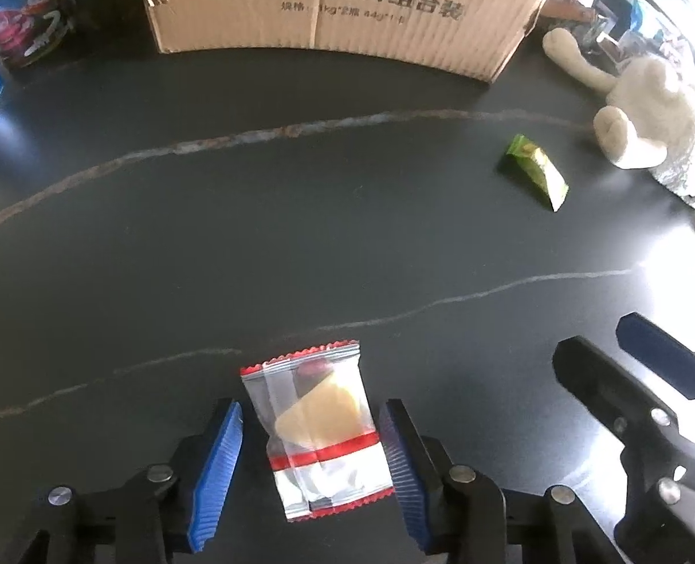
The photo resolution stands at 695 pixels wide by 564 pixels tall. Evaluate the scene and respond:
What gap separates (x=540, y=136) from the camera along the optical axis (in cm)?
20.8

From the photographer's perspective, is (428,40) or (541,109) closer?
(428,40)

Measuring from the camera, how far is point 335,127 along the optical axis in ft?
0.571

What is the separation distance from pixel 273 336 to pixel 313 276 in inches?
1.16

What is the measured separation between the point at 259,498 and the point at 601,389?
4.97 inches

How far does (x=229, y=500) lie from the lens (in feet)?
0.357

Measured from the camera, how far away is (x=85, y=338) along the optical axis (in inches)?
4.65

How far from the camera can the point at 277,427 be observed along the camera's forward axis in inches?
4.51

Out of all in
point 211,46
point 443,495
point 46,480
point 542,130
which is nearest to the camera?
point 443,495

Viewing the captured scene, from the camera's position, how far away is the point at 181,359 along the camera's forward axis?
0.124m

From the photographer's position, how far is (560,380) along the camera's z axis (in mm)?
106

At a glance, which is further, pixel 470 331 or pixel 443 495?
pixel 470 331

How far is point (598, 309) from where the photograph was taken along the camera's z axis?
0.552 ft

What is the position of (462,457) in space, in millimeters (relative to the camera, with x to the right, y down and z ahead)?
(50, 72, 129)

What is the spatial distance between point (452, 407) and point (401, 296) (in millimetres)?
51

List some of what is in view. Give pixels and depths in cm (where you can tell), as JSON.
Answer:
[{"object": "clear red-trimmed snack pack", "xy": [318, 430]}, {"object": "black table", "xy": [201, 250], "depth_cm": 14.0}]

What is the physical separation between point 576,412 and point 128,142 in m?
0.276

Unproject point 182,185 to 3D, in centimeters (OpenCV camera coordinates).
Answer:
(-7.6, -4.7, 14.9)
